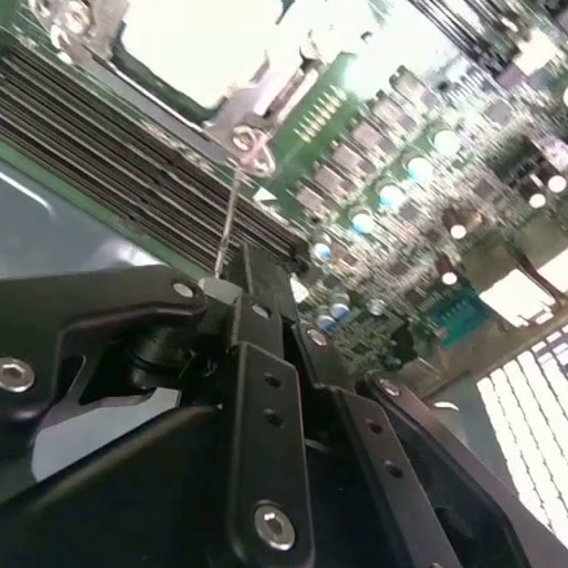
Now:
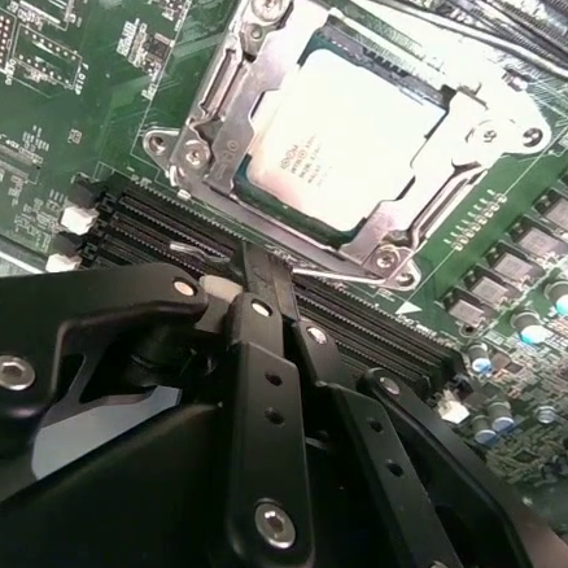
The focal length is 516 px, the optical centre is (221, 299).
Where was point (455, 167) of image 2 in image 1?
[303, 59]
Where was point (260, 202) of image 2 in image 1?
[134, 73]
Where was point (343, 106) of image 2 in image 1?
out of view
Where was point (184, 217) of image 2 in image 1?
[66, 82]
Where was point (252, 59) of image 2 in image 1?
out of view
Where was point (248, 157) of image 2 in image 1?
[122, 24]
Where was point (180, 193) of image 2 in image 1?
[62, 57]
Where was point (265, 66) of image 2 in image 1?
out of view
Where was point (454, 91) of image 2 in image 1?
out of view
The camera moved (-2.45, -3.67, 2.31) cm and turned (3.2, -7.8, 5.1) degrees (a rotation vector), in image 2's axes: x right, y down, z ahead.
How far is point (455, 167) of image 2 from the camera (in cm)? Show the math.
Match in image 1: (303, 59)
Lens distortion: small
Without the rotation = (303, 59) rotated by (-3.2, 7.8, -5.1) degrees = (353, 78)
Shift in x = 353 - 455 = -102 px
Pixels from centre = 353 - 221 = 132 px
Depth = (focal length × move right - pixels from centre × move ahead) / shift = (516 × (-2.45) - 132 × 2.31) / (-102) = (-1264.2 - 304.92) / (-102) = -1569.12 / (-102) = 15.4 cm
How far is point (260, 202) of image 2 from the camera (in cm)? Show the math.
Match in image 1: (134, 73)
Lens distortion: small
Without the rotation = (134, 73) rotated by (-3.2, 7.8, -5.1) degrees = (188, 115)
Shift in y = 115 - 202 = -87 px
Pixels from centre = 115 - 299 = -184 px
Depth = (focal length × move down - pixels from centre × move ahead) / shift = (516 × (-3.67) - (-184) × 2.31) / (-87) = (-1893.72 - (-425.04)) / (-87) = -1468.68 / (-87) = 16.9 cm
